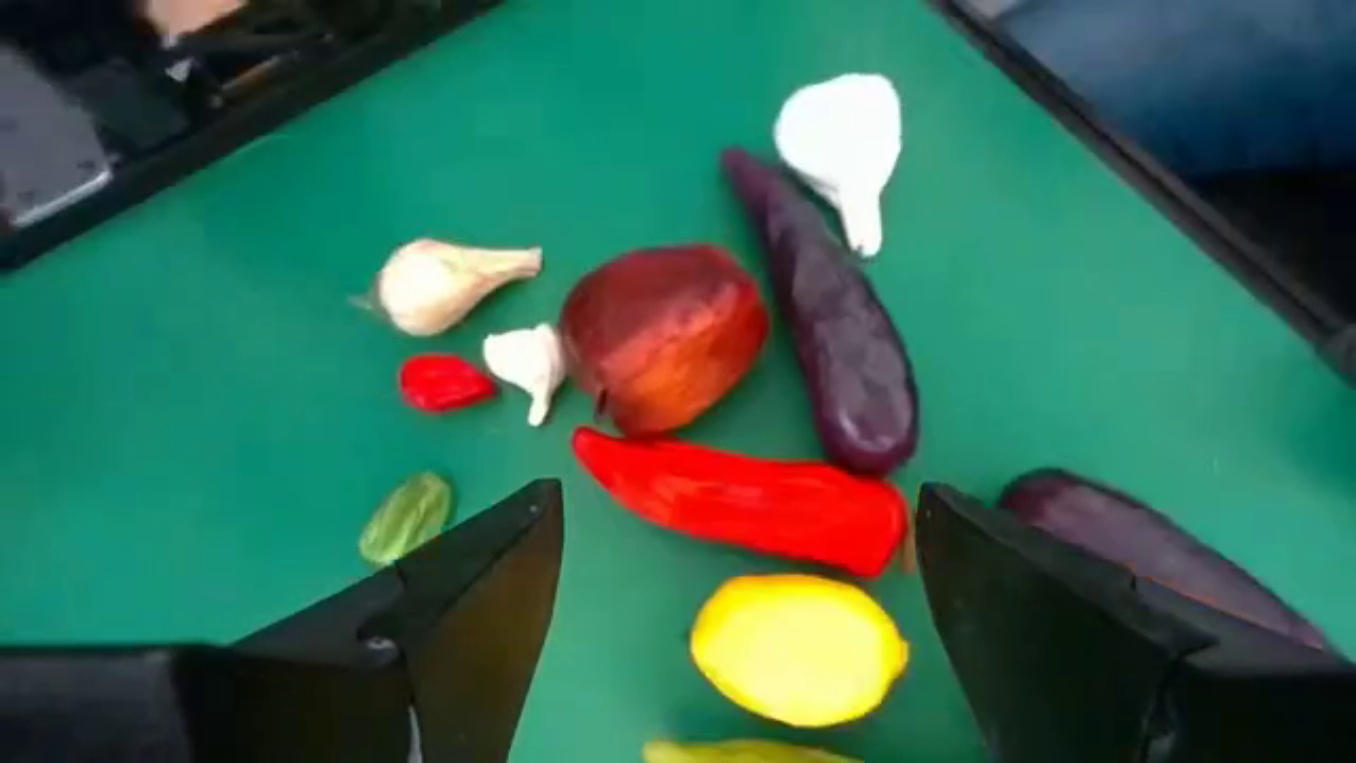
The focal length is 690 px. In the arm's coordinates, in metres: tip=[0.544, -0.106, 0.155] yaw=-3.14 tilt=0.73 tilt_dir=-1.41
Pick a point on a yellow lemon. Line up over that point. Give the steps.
Yellow lemon: pixel (799, 649)
Where the gripper would land: (769, 584)
Offset right in the image ≈ 0.009 m
Offset up in the image ≈ -0.020 m
Image right, in the arm's axes = (cos(yaw), sin(yaw)) = (cos(-3.14), sin(-3.14)) = (-1.000, -0.002)
Image up, in the arm's axes = (-sin(yaw), cos(yaw)) = (0.002, -1.000)
Move = offset right * image right + offset up * image up = 0.009 * (-1.000, -0.002) + (-0.020) * (0.002, -1.000) = (-0.009, 0.020) m
Target = tip + move = (0.544, -0.106) + (-0.009, 0.020) = (0.535, -0.086) m
Distance to move = sqrt((-0.009)^2 + 0.020^2) = 0.022 m
Lined up before moving (within 0.02 m)? 0.022 >= 0.02, so no
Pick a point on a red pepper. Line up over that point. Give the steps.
Red pepper: pixel (740, 492)
Where the gripper would land: (769, 584)
Offset right in the image ≈ -0.009 m
Offset up in the image ≈ 0.033 m
Image right, in the arm's axes = (cos(yaw), sin(yaw)) = (cos(-3.14), sin(-3.14)) = (-1.000, -0.002)
Image up, in the arm's axes = (-sin(yaw), cos(yaw)) = (0.002, -1.000)
Move = offset right * image right + offset up * image up = -0.009 * (-1.000, -0.002) + 0.033 * (0.002, -1.000) = (0.009, -0.033) m
Target = tip + move = (0.544, -0.106) + (0.009, -0.033) = (0.553, -0.139) m
Distance to move = sqrt(0.009^2 + (-0.033)^2) = 0.034 m
Lined up before moving (within 0.02 m)? 0.034 >= 0.02, so no
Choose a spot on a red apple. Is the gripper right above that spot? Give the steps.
Red apple: pixel (662, 355)
Where the gripper would land: (769, 584)
Offset right in the image ≈ -0.034 m
Offset up in the image ≈ 0.077 m
Image right, in the arm's axes = (cos(yaw), sin(yaw)) = (cos(-3.14), sin(-3.14)) = (-1.000, -0.002)
Image up, in the arm's axes = (-sin(yaw), cos(yaw)) = (0.002, -1.000)
Move = offset right * image right + offset up * image up = -0.034 * (-1.000, -0.002) + 0.077 * (0.002, -1.000) = (0.034, -0.077) m
Target = tip + move = (0.544, -0.106) + (0.034, -0.077) = (0.578, -0.183) m
Distance to move = sqrt(0.034^2 + (-0.077)^2) = 0.084 m
Lined up (within 0.02 m)? 0.084 >= 0.02, so no
